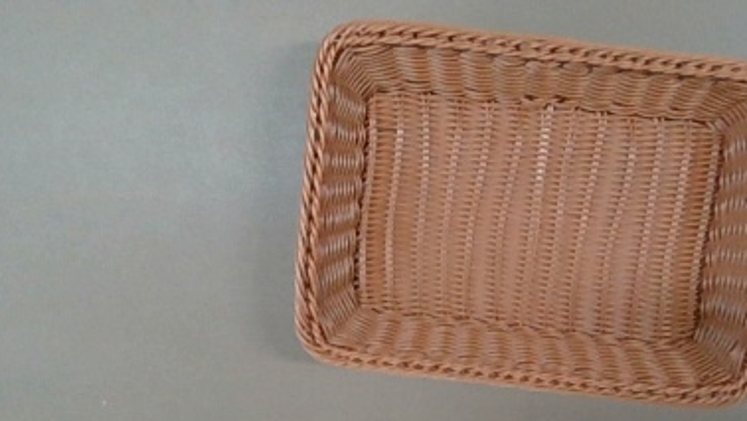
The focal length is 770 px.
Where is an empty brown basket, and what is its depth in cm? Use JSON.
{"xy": [544, 210], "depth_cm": 60.3}
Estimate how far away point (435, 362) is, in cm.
56.6
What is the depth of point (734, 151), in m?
0.581
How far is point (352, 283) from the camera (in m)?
0.612
